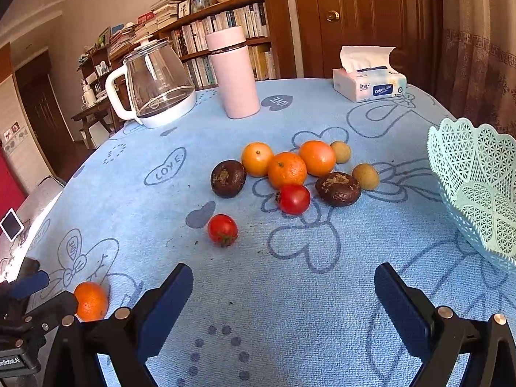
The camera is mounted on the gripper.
Can the hand, opened 40mm, get around the red tomato located at column 221, row 227? Answer yes or no. yes
depth check: the tissue pack vs the red tomato located at column 221, row 227, which is farther the tissue pack
From the tissue pack located at column 366, row 77, how far is the pink flask located at column 229, row 54, in mm? approximately 237mm
What's the camera depth reading for the pink flask, in mm? approximately 288mm
